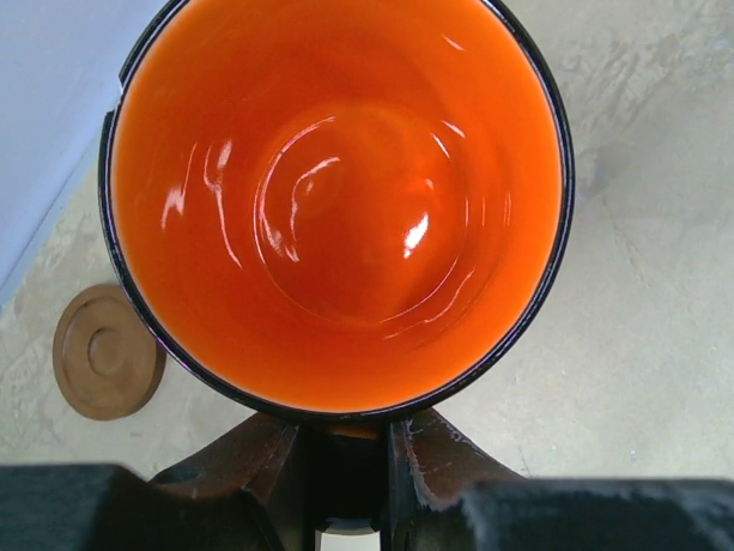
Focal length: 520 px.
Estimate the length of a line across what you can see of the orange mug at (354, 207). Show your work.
Real size ≈ 8.6 cm
Opposite edges: (101, 207), (571, 207)
Size in pixels = 571 - 101 = 470 px
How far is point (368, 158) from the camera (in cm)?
13.9
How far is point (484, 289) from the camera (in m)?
0.115
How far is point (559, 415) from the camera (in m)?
0.306
